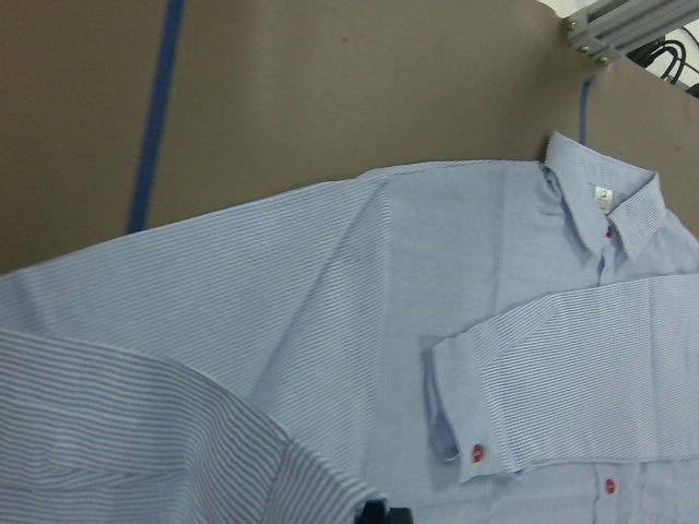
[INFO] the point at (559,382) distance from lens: 444 mm.
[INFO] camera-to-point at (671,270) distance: 562 mm.
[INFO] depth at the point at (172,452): 262 mm.
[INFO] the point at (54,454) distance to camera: 240 mm.
